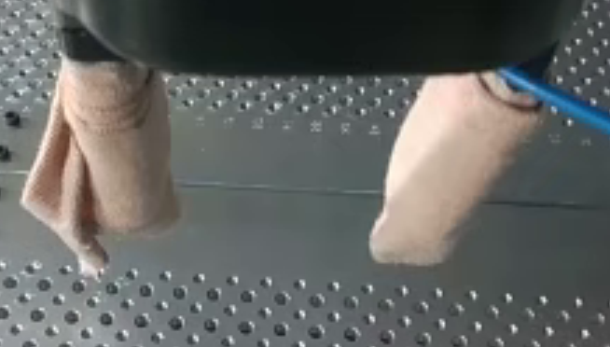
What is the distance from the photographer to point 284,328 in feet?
1.595

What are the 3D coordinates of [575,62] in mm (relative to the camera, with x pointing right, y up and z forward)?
(194, 80, 633)

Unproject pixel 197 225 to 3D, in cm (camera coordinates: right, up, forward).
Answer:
(-6.7, -3.2, 52.4)

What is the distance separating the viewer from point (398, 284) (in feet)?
1.673

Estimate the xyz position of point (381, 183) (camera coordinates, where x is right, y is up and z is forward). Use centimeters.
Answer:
(4.9, -0.6, 55.4)

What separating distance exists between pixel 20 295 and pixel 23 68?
0.612 feet

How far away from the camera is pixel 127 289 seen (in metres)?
0.493

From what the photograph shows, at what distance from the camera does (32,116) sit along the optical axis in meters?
0.568

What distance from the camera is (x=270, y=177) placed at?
55.0 cm

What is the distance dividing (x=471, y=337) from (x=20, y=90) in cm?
34.1

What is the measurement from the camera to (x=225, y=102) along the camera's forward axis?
58.8cm

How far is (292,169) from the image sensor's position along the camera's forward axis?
55.6 centimetres

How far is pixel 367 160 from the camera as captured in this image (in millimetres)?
565

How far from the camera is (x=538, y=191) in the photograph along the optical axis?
22.04 inches
